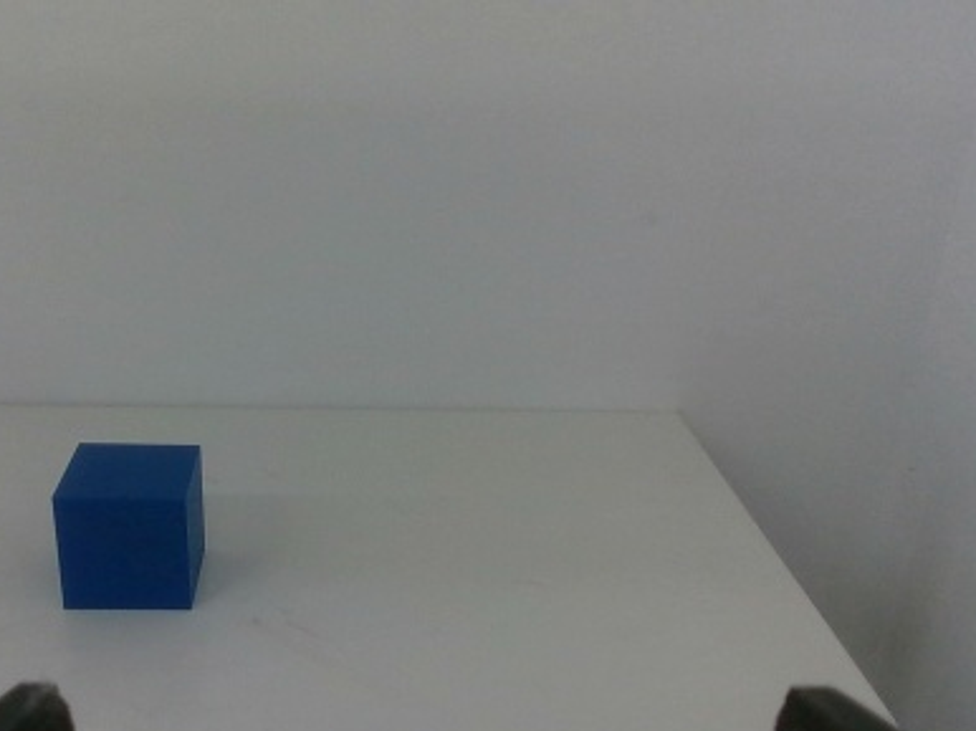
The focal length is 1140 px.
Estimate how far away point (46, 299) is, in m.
0.638
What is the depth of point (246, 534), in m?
0.528
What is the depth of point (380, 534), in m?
0.533
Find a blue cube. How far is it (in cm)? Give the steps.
Pixel: (130, 519)
Endpoints: (128, 446), (128, 605)
Span in the image = 605 - 446 = 159 px
True span ≈ 6.6 cm
Distance from the camera = focal length × true span / span in the image = 1140 × 6.6 / 159 = 47.3 cm
